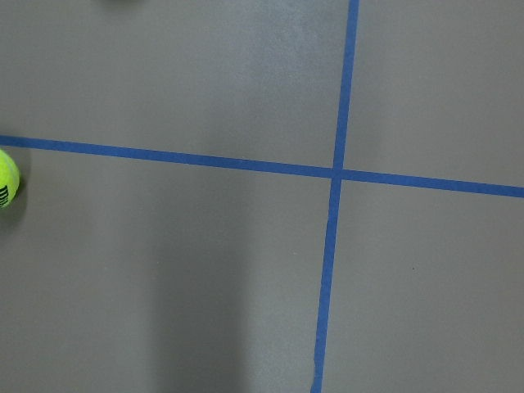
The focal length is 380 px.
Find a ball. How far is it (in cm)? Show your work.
Position in the image: (10, 175)
Edges: (9, 157), (9, 203)
Apparent span = 203 - 157 = 46 px
Real span ≈ 4.3 cm
Depth = focal length * real span / apparent span = 380 * 4.3 / 46 = 35.5 cm
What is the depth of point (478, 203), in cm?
36.8
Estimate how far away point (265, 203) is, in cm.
37.3
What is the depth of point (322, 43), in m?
0.378
